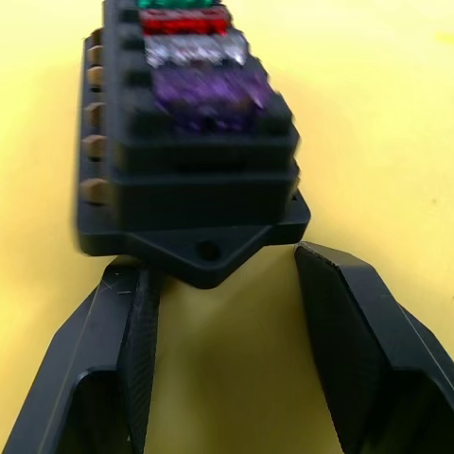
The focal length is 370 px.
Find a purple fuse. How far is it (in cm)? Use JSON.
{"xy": [205, 99], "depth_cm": 7.2}
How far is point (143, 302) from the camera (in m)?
0.077
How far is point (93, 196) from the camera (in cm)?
8.0
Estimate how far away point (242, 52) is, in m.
0.088
